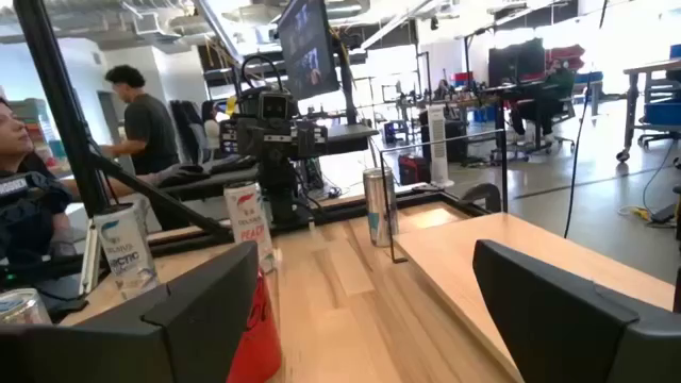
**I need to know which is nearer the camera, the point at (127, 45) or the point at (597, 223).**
point at (597, 223)

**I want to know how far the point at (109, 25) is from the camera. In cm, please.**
426.3

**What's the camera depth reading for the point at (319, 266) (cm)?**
57.7

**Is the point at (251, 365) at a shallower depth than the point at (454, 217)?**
yep

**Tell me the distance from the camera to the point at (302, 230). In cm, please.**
76.1

